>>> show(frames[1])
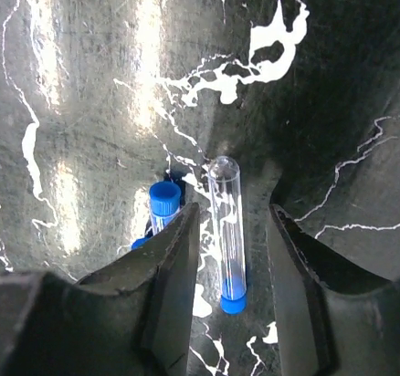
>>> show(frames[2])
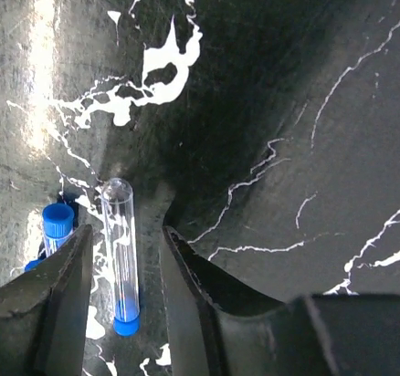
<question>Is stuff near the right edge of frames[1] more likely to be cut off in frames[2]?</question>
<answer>No.</answer>
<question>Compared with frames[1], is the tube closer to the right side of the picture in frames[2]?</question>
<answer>No.</answer>
